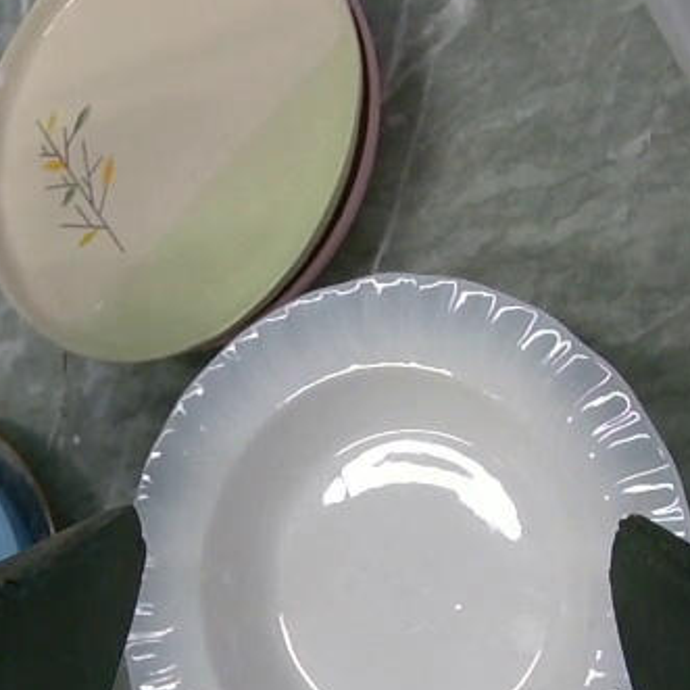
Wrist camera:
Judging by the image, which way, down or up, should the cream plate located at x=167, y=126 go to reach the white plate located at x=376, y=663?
down
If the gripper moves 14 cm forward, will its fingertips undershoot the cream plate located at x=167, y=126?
yes
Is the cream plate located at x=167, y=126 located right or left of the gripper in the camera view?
left
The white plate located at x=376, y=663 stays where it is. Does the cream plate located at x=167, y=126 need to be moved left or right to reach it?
right
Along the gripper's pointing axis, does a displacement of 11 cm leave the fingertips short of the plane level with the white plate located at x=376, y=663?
no
